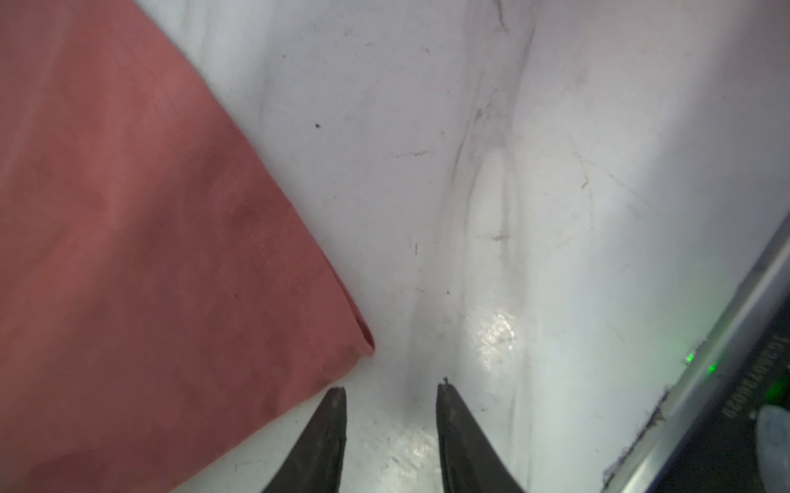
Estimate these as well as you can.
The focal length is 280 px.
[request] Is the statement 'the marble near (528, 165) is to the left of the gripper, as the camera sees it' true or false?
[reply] false
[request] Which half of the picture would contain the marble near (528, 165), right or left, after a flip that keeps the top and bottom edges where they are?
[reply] left
